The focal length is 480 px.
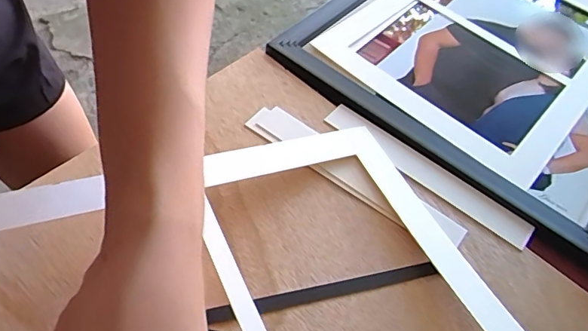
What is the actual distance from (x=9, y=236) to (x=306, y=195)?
0.196 m

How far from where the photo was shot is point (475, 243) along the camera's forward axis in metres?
0.345

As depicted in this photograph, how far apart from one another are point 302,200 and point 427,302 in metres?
0.109

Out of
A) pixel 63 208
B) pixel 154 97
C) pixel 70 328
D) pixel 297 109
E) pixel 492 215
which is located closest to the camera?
pixel 70 328

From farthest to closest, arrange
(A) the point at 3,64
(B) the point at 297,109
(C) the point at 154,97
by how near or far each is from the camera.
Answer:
(A) the point at 3,64 → (B) the point at 297,109 → (C) the point at 154,97

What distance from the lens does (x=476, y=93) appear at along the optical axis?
439 millimetres

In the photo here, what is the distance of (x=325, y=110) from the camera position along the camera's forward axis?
0.405 m

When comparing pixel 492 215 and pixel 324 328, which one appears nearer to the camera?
pixel 324 328

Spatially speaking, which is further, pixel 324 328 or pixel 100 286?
pixel 324 328

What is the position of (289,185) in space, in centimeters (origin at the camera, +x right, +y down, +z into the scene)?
(-0.3, 1.5, 35.6)

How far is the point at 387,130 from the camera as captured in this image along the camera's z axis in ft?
1.296

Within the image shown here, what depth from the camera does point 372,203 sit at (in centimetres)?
35.1

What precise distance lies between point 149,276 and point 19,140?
0.392 metres

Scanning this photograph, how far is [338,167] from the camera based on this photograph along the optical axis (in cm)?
36.6

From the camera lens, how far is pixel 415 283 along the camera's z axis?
32.0cm

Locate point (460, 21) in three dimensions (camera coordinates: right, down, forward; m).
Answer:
(0.176, -0.152, 0.509)

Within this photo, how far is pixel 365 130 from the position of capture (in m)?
0.393

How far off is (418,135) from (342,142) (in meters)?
0.064

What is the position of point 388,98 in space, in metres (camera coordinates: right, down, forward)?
(0.082, -0.058, 0.420)

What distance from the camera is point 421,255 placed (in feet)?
1.079

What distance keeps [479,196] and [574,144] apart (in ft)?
0.386

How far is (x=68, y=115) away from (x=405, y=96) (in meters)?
0.368

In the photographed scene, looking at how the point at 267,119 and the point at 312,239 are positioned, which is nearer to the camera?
the point at 312,239
